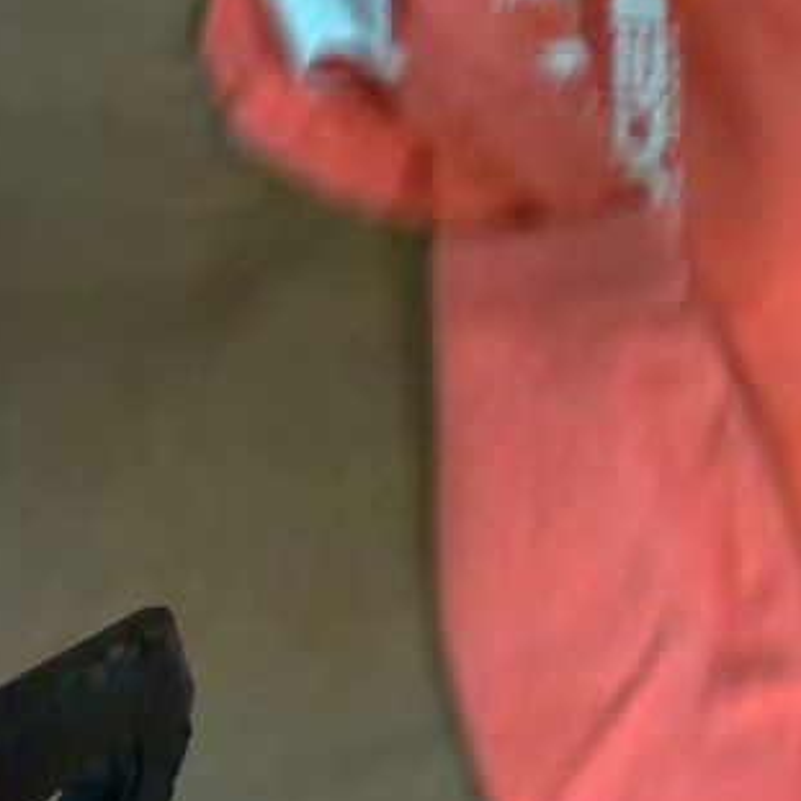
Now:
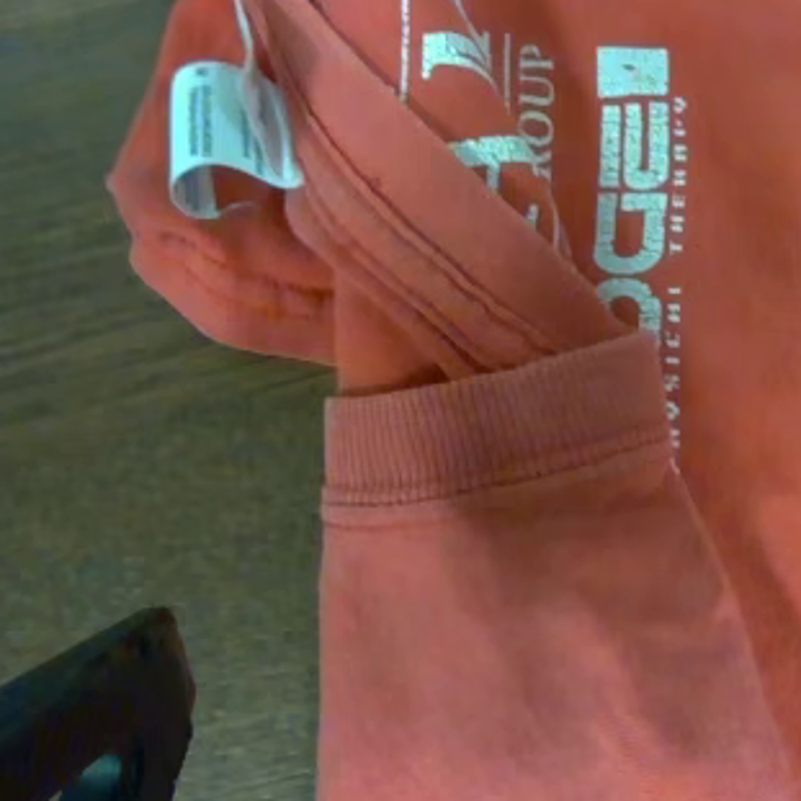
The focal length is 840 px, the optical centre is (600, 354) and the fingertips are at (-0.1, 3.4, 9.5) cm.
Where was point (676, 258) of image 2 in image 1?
[675, 144]
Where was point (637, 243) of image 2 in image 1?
[648, 130]
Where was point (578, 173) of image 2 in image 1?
[602, 73]
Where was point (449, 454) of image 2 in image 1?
[543, 285]
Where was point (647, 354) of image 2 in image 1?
[662, 216]
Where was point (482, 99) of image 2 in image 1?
[543, 10]
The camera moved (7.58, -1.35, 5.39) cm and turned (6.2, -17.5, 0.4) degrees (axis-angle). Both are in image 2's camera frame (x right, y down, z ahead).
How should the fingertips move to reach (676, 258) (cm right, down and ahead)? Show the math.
Same point in image 1: (675, 144)
Lens distortion: small
Corrected for the turn = (675, 144) rotated by (-6.2, 17.5, -0.4) degrees = (944, 225)
Parallax in x = 944 - 676 = 268 px
Pixels from centre = 944 - 600 = 344 px
Depth = (focal length · move right - pixels from centre · move ahead) / parallax = (840 · 7.58 - 344 · 5.39) / 268 = (6367.2 - 1854.16) / 268 = 4513.04 / 268 = 16.8 cm
Right of the camera = (x - centre x) · depth / focal length = (676 - 600) · 16.8 / 840 = 1.5 cm
Down from the camera = (y - centre y) · depth / focal length = (258 - 354) · 16.8 / 840 = -1.9 cm
From the fingertips = (right, down, depth) - fingertips = (1.5, -1.9, 16.8) - (-0.1, 3.4, 9.5) = (1.6, -5.3, 7.3) cm
Between the fingers? no
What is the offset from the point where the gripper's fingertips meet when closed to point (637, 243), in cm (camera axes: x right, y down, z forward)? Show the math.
Same point in image 1: (648, 130)
Lens distortion: small
Corrected for the turn = (648, 130) rotated by (-6.2, 17.5, -0.4) degrees = (913, 213)
Parallax in x = 913 - 637 = 276 px
Pixels from centre = 913 - 600 = 313 px
Depth = (focal length · move right - pixels from centre · move ahead) / parallax = (840 · 7.58 - 313 · 5.39) / 276 = (6367.2 - 1687.07) / 276 = 4680.13 / 276 = 17.0 cm
Right of the camera = (x - centre x) · depth / focal length = (637 - 600) · 17.0 / 840 = 0.7 cm
Down from the camera = (y - centre y) · depth / focal length = (243 - 354) · 17.0 / 840 = -2.2 cm
From the fingertips = (right, down, depth) - fingertips = (0.7, -2.2, 17.0) - (-0.1, 3.4, 9.5) = (0.8, -5.6, 7.5) cm
Between the fingers? no
